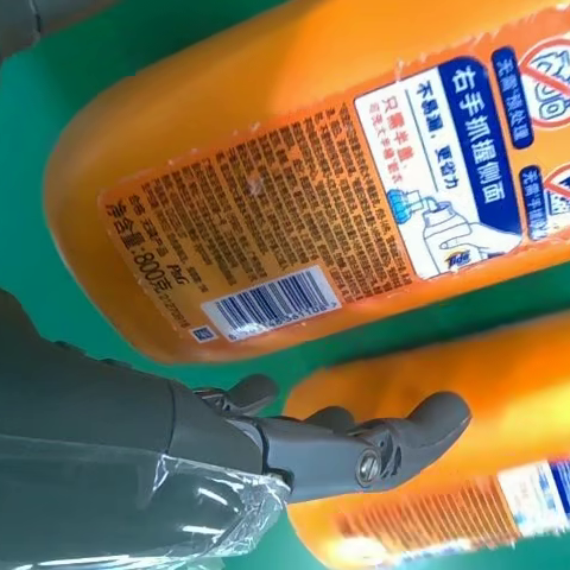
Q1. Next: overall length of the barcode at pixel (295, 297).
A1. Best guess, 1.3 in.

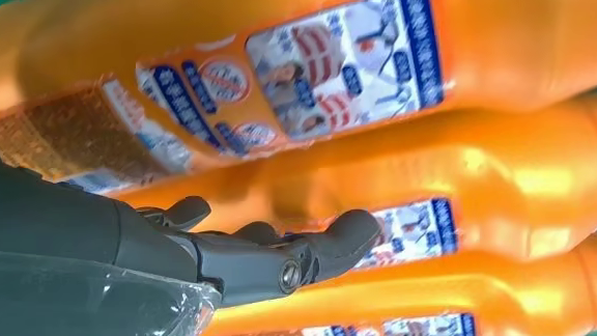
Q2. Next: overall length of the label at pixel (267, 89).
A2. Best guess, 3.3 in.

